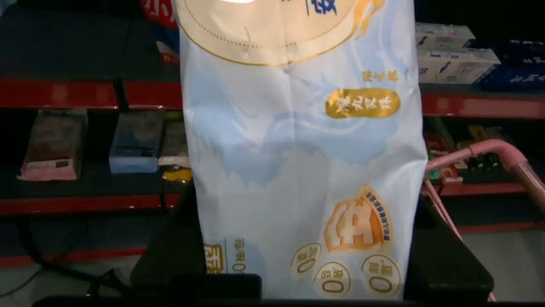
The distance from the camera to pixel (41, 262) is 96 centimetres.
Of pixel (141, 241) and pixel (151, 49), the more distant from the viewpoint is pixel (141, 241).
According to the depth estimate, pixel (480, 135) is 103 centimetres from the camera.
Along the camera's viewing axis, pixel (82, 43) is 42 centimetres out.
